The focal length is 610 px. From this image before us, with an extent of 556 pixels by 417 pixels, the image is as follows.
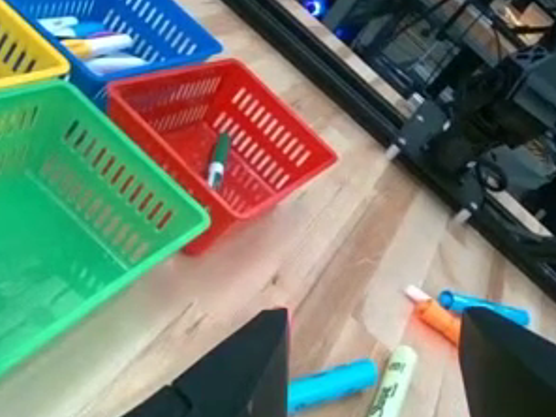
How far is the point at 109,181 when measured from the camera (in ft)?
1.124

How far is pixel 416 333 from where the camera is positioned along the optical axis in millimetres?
471

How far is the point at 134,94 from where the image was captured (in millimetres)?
390

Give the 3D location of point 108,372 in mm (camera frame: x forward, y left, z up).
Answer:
(297, 81, -79)

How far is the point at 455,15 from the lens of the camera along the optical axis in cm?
180.6

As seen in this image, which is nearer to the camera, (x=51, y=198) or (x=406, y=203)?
(x=51, y=198)

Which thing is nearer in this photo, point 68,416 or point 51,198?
point 68,416

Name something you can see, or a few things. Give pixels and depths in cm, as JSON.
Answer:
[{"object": "baskets", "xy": [213, 153], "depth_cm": 46.7}]

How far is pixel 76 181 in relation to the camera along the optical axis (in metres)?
0.351

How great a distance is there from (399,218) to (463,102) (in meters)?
0.169

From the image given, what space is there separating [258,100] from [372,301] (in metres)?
0.178

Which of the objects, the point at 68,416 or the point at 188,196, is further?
the point at 188,196

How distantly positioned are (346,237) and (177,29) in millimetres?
213

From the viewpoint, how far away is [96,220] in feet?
1.152

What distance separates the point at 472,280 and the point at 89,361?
0.409 m

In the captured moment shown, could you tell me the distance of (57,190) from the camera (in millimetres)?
355

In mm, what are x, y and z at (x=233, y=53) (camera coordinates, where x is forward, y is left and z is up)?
(632, 43, 157)

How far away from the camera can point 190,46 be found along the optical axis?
0.482 meters
